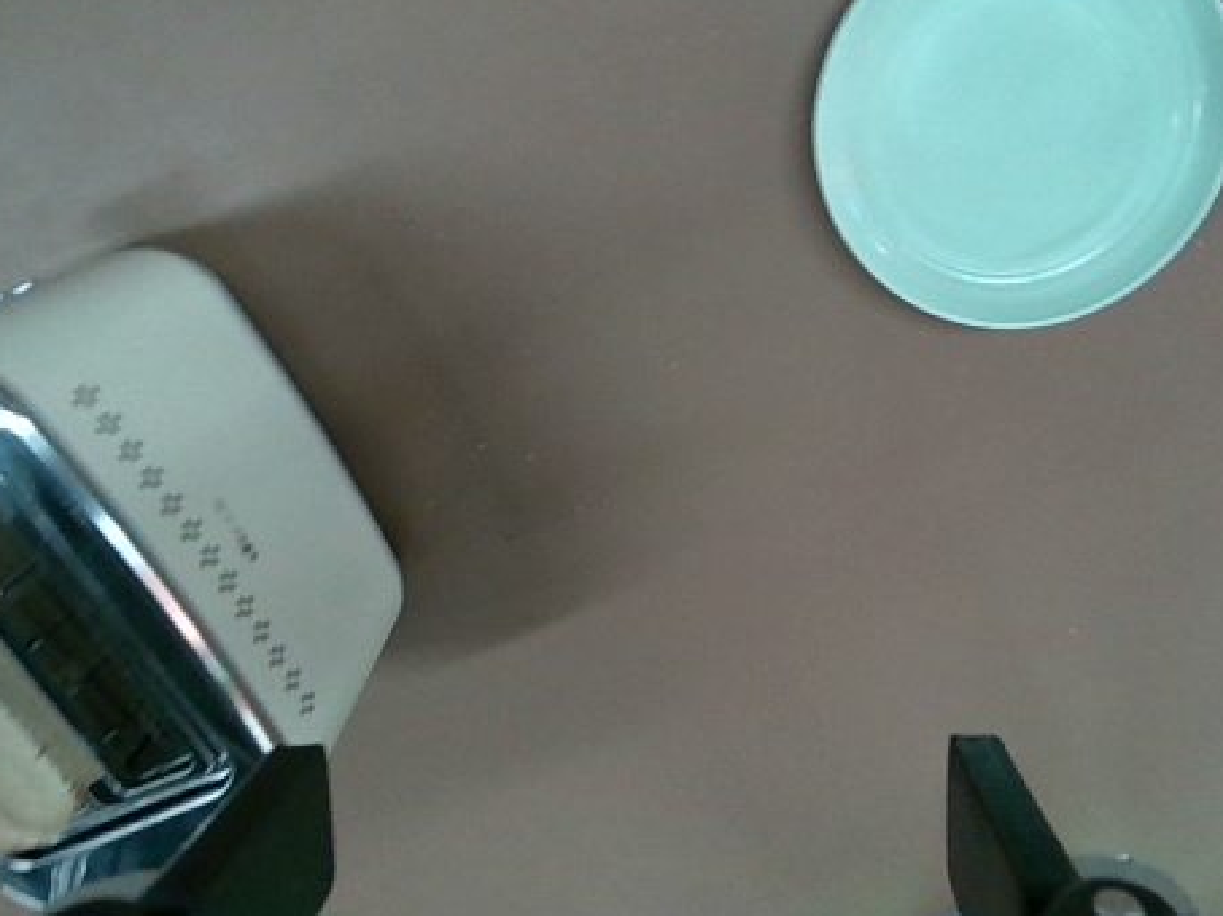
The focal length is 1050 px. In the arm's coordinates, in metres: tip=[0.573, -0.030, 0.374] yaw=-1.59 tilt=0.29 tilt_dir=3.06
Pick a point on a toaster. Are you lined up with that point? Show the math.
Toaster: at (138, 494)
Spot straight below the gripper: (700, 213)
Gap right in the picture ≈ -0.217 m
Gap up in the picture ≈ -0.069 m
Picture right, in the arm's axes = (cos(yaw), sin(yaw)) = (cos(-1.59), sin(-1.59)) = (-0.019, -1.000)
Picture up, in the arm's axes = (-sin(yaw), cos(yaw)) = (1.000, -0.019)
Move = gap right × picture right + gap up × picture up = -0.217 × (-0.019, -1.000) + (-0.069) × (1.000, -0.019) = (-0.065, 0.218) m
Target = tip + move = (0.573, -0.030) + (-0.065, 0.218) = (0.508, 0.188) m
Length of the move = √((-0.065)² + 0.218²) = 0.227 m
Lined up (within 0.02 m)? 0.227 ≥ 0.02, so no
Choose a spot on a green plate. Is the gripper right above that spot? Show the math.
Green plate: at (1025, 109)
Spot straight below the gripper: (700, 213)
Gap right in the picture ≈ 0.156 m
Gap up in the picture ≈ 0.049 m
Picture right, in the arm's axes = (cos(yaw), sin(yaw)) = (cos(-1.59), sin(-1.59)) = (-0.019, -1.000)
Picture up, in the arm's axes = (-sin(yaw), cos(yaw)) = (1.000, -0.019)
Move = gap right × picture right + gap up × picture up = 0.156 × (-0.019, -1.000) + 0.049 × (1.000, -0.019) = (0.046, -0.157) m
Target = tip + move = (0.573, -0.030) + (0.046, -0.157) = (0.619, -0.187) m
Length of the move = √(0.046² + (-0.157)²) = 0.164 m
Lined up (within 0.02 m)? 0.164 ≥ 0.02, so no
